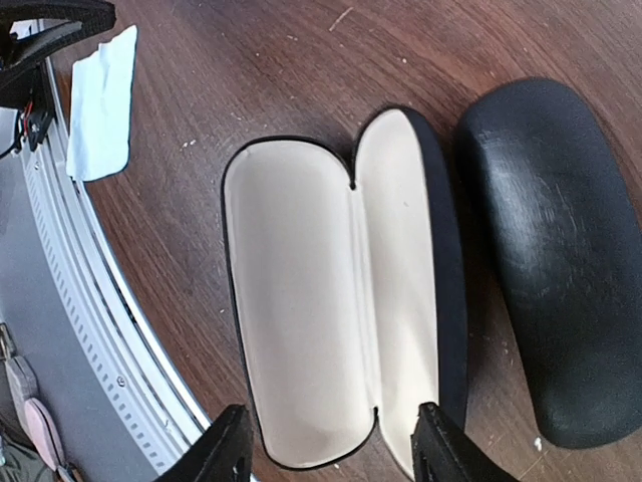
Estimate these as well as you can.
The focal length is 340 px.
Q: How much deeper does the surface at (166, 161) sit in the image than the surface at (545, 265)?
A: 4.2in
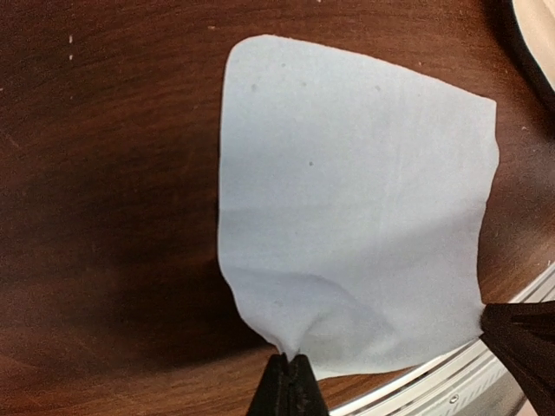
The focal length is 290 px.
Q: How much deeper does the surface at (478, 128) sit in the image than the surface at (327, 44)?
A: 1.2in
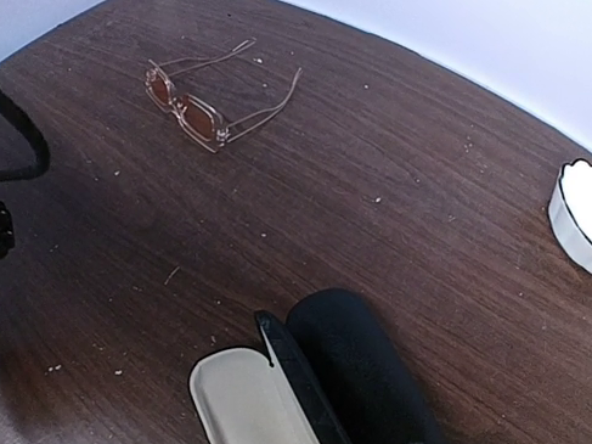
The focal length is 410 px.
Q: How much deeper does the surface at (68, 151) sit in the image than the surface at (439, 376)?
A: 4.1in
